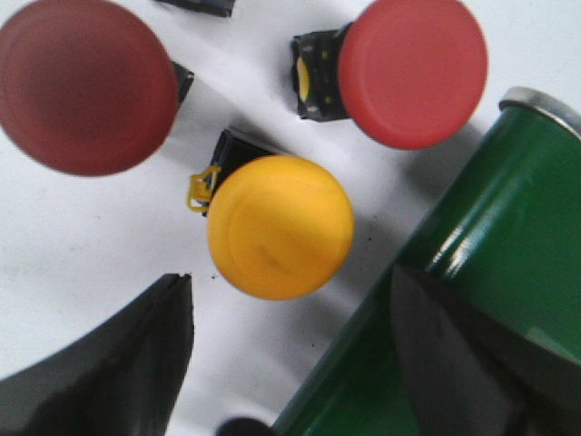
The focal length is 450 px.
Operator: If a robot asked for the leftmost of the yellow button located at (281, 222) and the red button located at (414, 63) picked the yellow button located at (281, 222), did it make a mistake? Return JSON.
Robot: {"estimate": "no"}
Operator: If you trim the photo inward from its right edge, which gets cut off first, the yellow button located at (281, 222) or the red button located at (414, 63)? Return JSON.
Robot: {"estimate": "the red button"}
